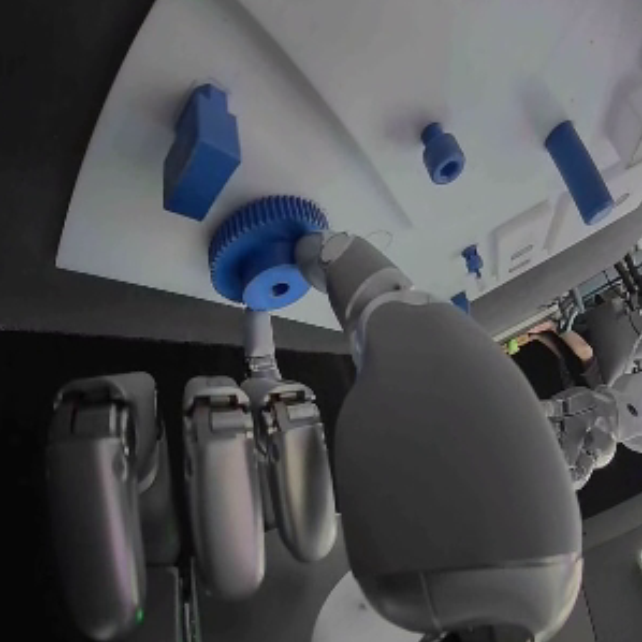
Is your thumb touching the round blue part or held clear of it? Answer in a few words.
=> Touching it
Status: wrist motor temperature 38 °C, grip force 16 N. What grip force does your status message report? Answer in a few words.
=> 16 N
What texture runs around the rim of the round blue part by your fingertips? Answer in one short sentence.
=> Its rim is lined with evenly spaced ridged teeth.
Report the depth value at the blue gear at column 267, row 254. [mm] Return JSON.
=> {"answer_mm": 121}
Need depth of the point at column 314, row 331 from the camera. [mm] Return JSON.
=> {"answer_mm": 262}
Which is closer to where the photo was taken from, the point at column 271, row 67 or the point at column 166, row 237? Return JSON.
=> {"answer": "point at column 271, row 67"}
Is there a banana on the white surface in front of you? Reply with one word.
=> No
